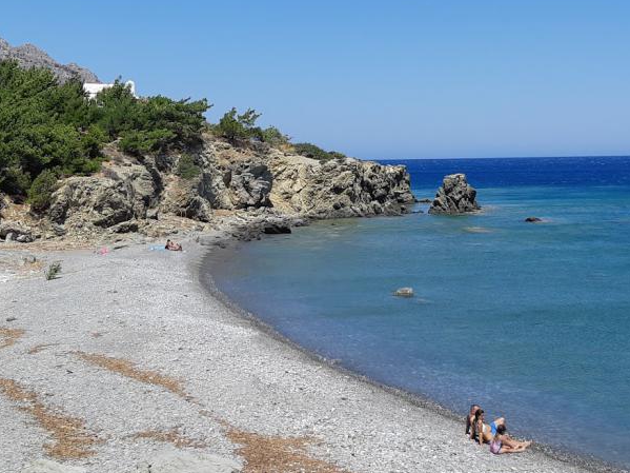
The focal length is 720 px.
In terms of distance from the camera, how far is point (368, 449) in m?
17.1

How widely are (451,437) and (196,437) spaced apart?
20.7 feet

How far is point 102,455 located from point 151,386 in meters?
5.16

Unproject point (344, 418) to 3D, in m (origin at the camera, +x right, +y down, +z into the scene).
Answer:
(0.83, 4.88, 19.25)

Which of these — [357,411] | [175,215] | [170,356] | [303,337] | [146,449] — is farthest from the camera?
[175,215]

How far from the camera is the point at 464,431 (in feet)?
61.2

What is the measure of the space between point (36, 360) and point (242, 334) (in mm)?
7502

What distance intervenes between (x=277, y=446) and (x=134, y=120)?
5267 centimetres

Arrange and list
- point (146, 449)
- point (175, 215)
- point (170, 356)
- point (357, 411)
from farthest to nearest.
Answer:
point (175, 215) > point (170, 356) > point (357, 411) > point (146, 449)

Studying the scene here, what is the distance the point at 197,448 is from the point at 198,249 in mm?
35802

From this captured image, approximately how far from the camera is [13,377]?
71.1 ft

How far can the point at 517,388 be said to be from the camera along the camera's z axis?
22.4 meters

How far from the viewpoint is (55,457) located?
16048 millimetres

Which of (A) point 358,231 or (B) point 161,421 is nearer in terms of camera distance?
(B) point 161,421

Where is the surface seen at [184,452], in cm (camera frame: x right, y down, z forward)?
(-251, 426, 1457)

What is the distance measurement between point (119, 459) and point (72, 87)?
2146 inches

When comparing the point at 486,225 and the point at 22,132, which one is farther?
the point at 486,225

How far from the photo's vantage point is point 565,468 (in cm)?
1632

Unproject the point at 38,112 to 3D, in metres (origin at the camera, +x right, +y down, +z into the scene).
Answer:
(-19.68, -8.90, 55.78)

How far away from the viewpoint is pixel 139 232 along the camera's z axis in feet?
178

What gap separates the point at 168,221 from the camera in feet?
199

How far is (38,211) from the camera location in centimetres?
5141

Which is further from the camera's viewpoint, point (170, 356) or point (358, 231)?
point (358, 231)
